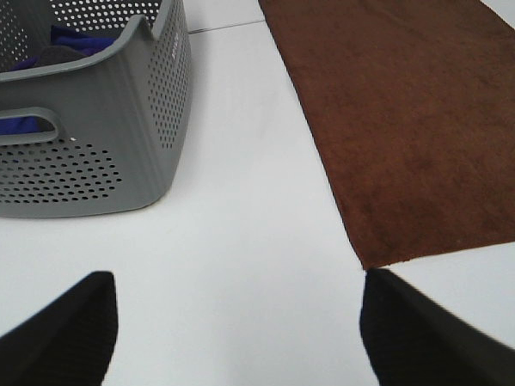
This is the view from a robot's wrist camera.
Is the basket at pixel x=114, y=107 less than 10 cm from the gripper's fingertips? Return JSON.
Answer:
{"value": false}
